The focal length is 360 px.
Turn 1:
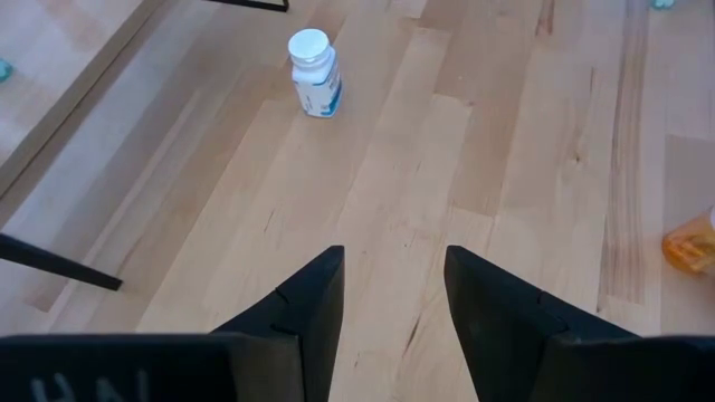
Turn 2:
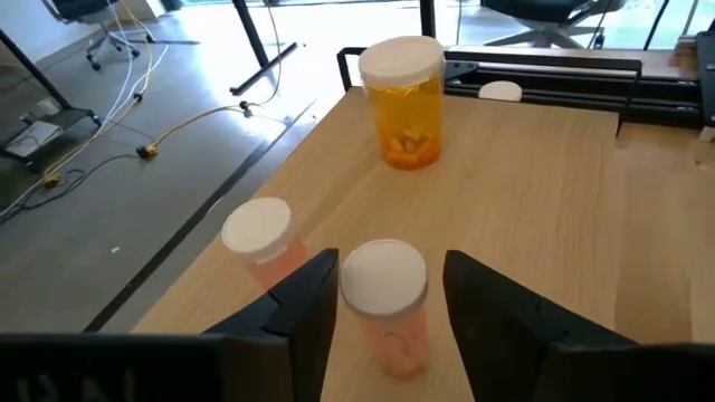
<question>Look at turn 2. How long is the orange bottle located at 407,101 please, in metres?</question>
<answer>0.076m or so.</answer>
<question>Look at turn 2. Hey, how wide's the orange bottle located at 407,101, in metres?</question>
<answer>It measures about 0.040m.</answer>
